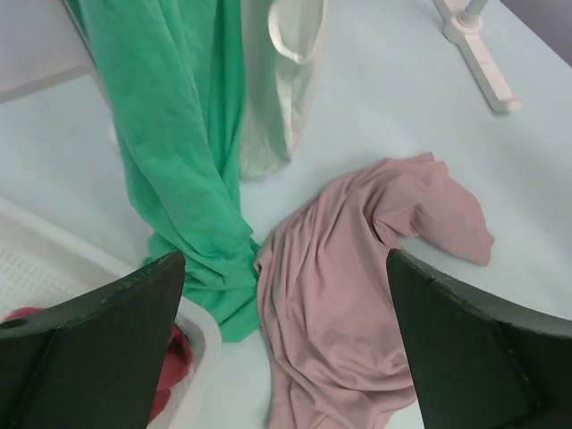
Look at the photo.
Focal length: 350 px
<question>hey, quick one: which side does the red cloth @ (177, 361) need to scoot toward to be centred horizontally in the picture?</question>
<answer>Right.</answer>
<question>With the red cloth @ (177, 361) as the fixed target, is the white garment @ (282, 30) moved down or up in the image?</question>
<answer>Down.</answer>
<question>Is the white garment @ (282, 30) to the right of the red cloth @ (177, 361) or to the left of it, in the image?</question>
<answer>Right.</answer>
